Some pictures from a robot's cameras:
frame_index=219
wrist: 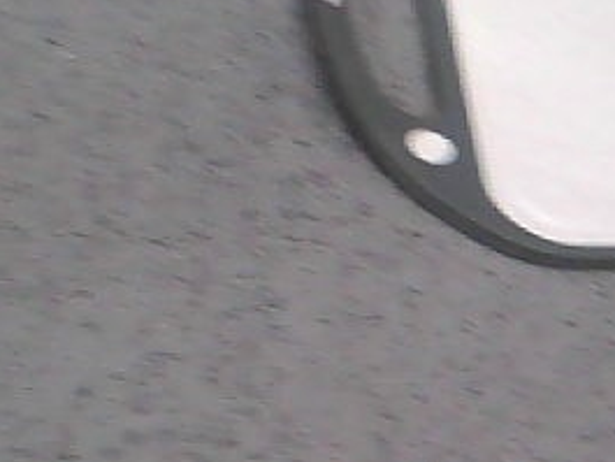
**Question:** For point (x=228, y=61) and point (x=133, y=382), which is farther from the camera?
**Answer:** point (x=228, y=61)

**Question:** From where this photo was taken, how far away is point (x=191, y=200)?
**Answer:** About 37.3cm.

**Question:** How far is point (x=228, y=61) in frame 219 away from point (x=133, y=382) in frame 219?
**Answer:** I'd say 13.8cm.

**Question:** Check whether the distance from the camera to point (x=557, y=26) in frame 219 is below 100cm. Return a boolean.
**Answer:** true

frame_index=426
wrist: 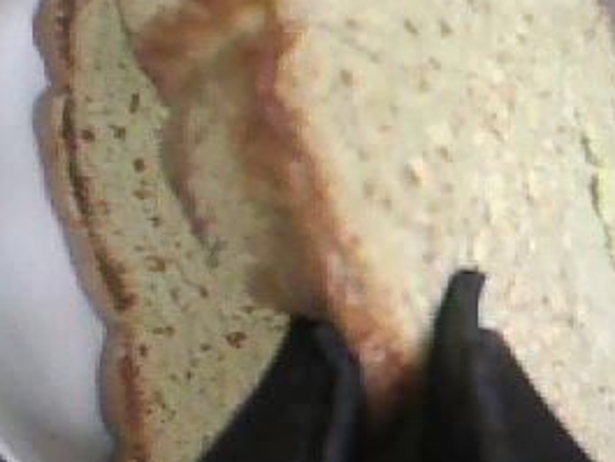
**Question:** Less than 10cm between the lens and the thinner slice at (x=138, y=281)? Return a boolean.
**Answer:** false

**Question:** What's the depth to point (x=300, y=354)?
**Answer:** Maybe 11.1cm.

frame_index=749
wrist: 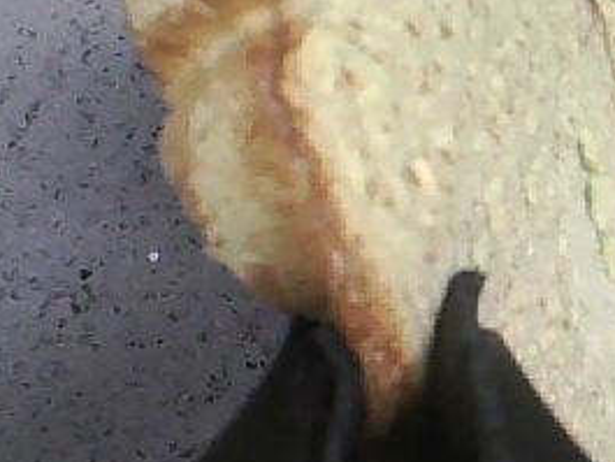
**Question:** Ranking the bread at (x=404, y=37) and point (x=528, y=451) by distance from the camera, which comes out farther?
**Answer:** The bread at (x=404, y=37).

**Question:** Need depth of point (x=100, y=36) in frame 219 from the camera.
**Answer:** Approximately 41.6cm.

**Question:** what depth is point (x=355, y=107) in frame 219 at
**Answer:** It's 39.7cm away.

